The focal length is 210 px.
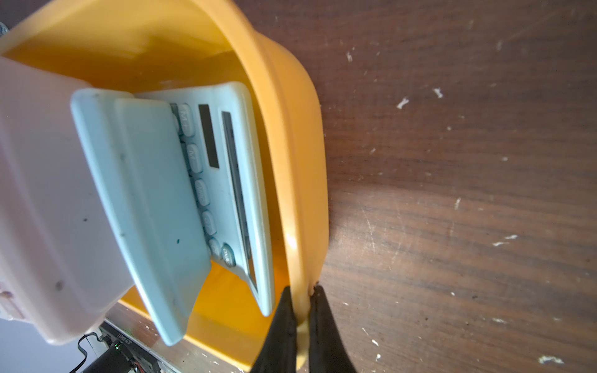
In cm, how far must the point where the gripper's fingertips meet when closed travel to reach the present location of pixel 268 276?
2.0

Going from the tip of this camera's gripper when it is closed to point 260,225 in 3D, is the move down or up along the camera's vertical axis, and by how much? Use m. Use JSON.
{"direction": "up", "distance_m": 0.033}

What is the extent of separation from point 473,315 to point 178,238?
0.169m

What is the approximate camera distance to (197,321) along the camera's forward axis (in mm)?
129

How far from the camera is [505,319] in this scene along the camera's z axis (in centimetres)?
11.1

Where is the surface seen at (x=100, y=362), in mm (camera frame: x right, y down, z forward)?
(-393, 332, 413)

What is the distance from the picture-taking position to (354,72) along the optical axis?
3.98 inches

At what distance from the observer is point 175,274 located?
0.365 feet

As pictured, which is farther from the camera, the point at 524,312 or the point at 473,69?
the point at 524,312

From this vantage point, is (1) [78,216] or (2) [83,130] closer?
(2) [83,130]

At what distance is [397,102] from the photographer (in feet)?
0.321

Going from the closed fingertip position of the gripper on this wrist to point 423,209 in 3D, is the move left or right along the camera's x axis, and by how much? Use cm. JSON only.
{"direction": "right", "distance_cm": 6.4}

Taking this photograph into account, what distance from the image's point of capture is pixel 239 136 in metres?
0.086

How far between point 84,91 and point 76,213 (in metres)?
0.057

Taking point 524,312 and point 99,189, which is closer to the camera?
point 99,189

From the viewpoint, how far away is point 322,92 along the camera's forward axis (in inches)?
4.32

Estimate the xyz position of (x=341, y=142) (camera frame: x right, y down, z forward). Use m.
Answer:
(0.023, -0.020, 0.115)

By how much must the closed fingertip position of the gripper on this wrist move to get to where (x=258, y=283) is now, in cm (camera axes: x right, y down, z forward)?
(-2.2, -0.2, 1.3)

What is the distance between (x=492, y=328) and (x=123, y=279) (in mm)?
201

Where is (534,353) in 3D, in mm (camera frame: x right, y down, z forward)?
(125, 86, 111)

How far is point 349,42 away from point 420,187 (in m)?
0.074

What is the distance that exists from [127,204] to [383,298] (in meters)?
0.151

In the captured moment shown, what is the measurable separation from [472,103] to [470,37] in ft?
0.077

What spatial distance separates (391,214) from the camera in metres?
0.117

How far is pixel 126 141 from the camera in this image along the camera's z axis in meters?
0.086
